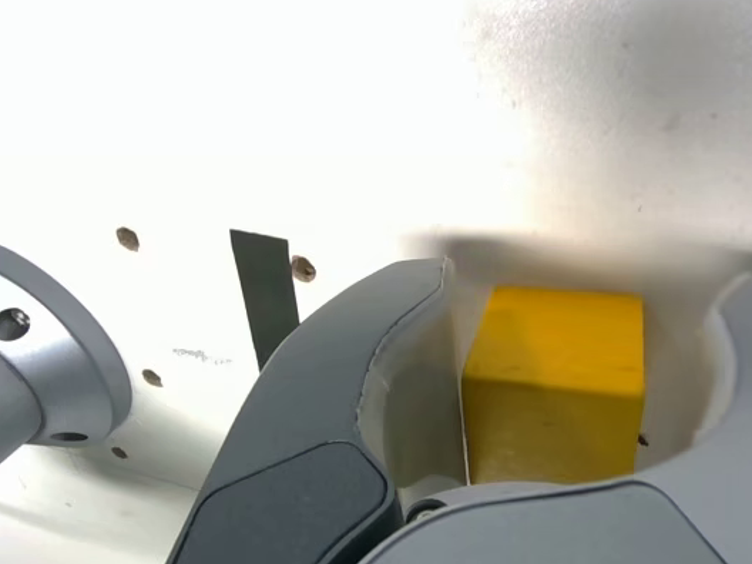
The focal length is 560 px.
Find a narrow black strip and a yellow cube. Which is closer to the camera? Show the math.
Narrow black strip: pixel (262, 257), depth ≈ 17.4 cm
Yellow cube: pixel (554, 371), depth ≈ 12.2 cm
Depths: 12.2 < 17.4
Closer: yellow cube
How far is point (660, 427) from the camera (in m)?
0.17
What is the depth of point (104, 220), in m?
0.18
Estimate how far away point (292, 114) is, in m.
0.14
